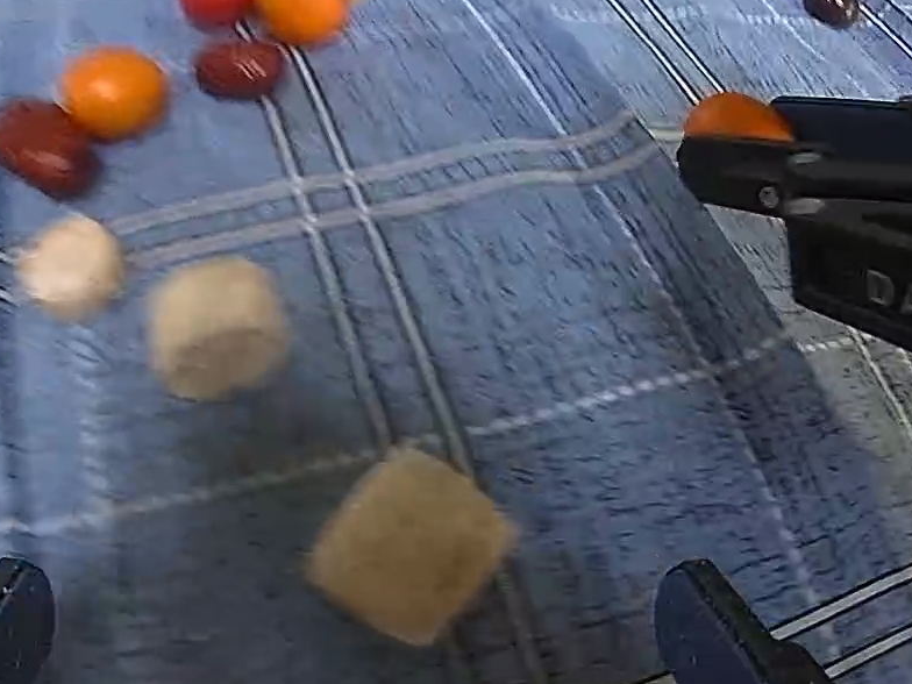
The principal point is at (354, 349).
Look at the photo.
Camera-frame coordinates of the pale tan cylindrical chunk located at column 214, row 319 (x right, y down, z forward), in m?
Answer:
(-0.031, -0.008, 0.155)
